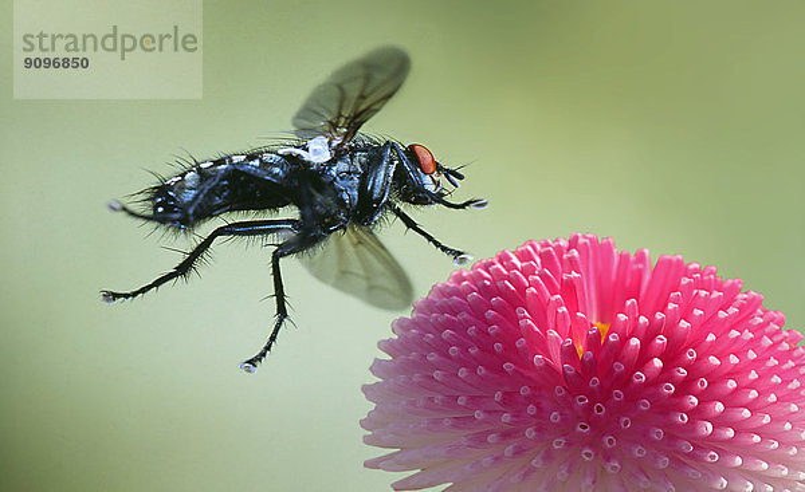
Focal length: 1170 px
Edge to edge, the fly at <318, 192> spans 0.8 cm.
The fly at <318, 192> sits 4.5 cm from the camera.
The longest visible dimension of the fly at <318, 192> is 1.4 cm.
